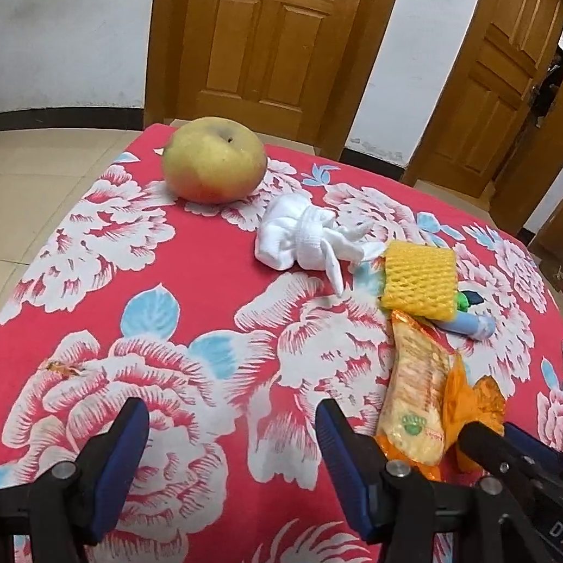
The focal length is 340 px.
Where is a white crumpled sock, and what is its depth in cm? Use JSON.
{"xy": [305, 236], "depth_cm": 19.6}
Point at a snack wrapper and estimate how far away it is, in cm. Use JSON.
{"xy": [417, 388], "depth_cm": 15.4}
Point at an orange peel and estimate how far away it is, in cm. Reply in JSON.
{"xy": [474, 399], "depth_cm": 14.2}
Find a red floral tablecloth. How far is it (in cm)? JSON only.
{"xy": [186, 296], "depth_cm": 19.3}
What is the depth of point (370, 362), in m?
0.18
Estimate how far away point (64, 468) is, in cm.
7.3
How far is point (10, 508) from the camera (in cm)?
6.0
